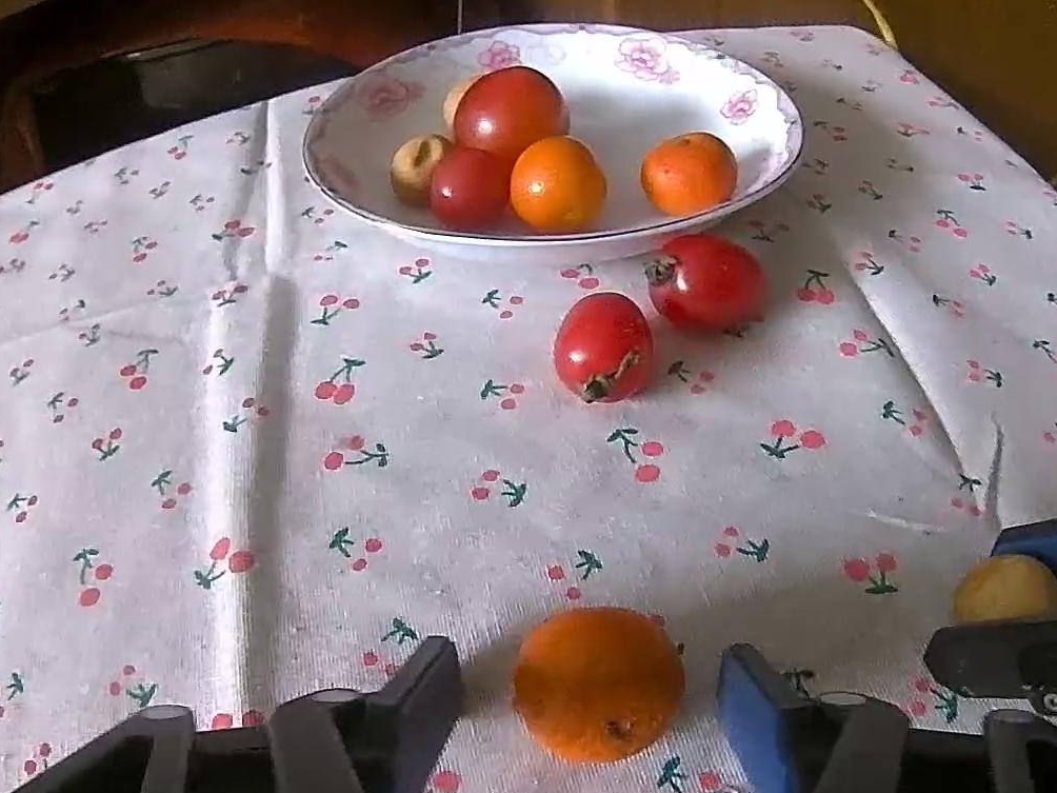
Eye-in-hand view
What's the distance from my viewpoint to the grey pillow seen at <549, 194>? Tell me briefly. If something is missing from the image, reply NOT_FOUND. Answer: NOT_FOUND
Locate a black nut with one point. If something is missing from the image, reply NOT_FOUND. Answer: NOT_FOUND
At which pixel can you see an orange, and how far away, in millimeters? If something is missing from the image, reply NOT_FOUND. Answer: <598, 684>, 133 millimetres
